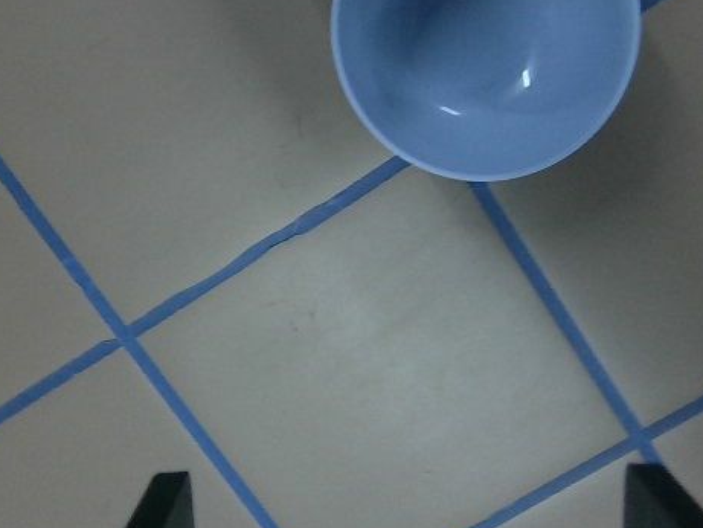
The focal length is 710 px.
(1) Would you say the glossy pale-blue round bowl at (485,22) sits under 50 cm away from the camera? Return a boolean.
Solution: True
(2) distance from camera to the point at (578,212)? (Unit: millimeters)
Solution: ~443 mm
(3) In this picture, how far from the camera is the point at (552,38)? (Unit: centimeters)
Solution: ~40.8 cm
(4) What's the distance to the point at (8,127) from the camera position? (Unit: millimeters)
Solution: ~435 mm
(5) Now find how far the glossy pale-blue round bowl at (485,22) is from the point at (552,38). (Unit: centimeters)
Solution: ~4.1 cm
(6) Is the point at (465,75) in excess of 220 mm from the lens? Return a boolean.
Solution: True
